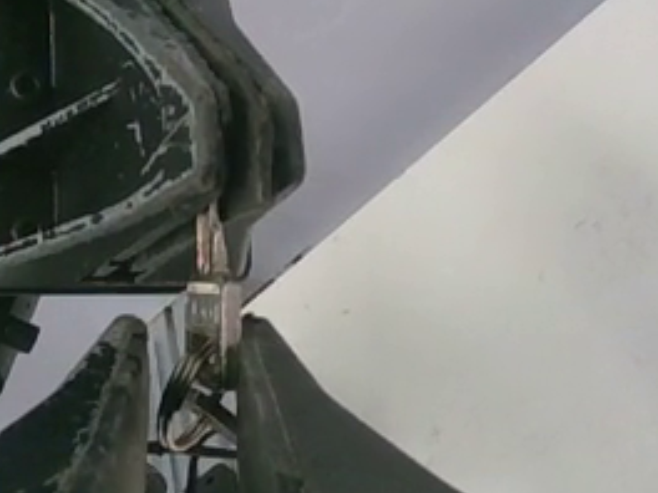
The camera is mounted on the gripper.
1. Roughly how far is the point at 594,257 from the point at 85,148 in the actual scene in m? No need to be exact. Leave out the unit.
0.42
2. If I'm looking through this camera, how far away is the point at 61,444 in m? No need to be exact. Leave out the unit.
0.09
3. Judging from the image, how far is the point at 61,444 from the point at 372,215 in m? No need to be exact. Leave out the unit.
0.61
